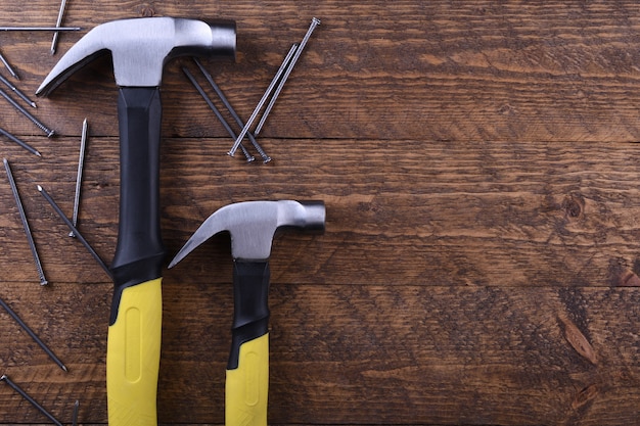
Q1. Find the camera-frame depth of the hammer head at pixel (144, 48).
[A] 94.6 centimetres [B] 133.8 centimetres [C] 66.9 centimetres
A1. [C]

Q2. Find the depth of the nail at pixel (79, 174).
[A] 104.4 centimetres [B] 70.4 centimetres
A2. [B]

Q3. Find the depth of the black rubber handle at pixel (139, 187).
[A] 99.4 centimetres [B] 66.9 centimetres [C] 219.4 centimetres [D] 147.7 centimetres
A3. [B]

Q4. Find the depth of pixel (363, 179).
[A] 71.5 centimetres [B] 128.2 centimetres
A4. [A]

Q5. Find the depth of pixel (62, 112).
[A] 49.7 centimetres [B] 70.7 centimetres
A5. [B]

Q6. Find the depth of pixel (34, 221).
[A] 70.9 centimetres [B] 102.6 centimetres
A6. [A]

